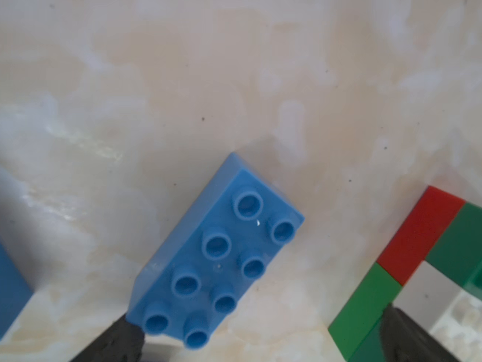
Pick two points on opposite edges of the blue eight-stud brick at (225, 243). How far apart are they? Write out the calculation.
Physical size ≈ 6.0 cm
Edges: (156, 334), (270, 185)
Size in the image = sqrt((270 - 156)^2 + (334 - 185)^2) = 188 px
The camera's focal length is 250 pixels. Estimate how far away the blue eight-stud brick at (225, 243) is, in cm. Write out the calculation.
Distance = focal length * physical size / size in the image = 250 * 6.0 / 188 = 8.0 cm
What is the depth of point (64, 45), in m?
0.071
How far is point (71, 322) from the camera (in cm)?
9.8
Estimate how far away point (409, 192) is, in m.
0.130
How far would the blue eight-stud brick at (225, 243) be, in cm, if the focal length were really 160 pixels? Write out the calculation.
Distance = focal length * physical size / size in the image = 160 * 6.0 / 188 = 5.1 cm
